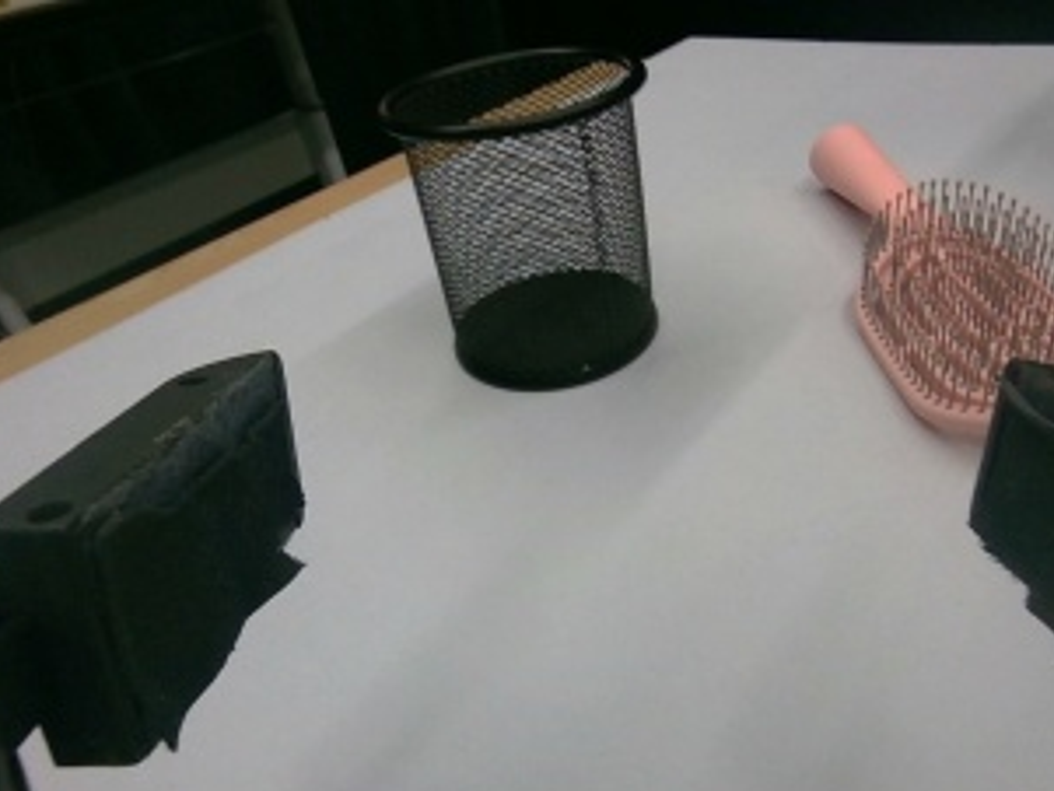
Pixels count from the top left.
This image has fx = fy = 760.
Two claims: the pink handle near (856, 169) is to the left of the cup near (516, 124), or the pink handle near (856, 169) is to the right of the cup near (516, 124), from the camera's view. Which direction appears in the false claim: right or left?
Answer: left
Mirror the photo across its vertical centre line. From the cup near (516, 124), which way is the pink plastic hairbrush near (985, 295) now, left or right?
Answer: left
After rotating the image 180 degrees, would the pink handle near (856, 169) be shown lower than the pink plastic hairbrush near (985, 295)?
Answer: yes
If someone blew on the pink handle near (856, 169) from the side facing the middle of the photo, which way would it drift in the image, left or right?
Answer: right
Measuring x from the photo's centre, increasing to the left, is the pink plastic hairbrush near (985, 295)'s horizontal error negative or positive?
Answer: negative
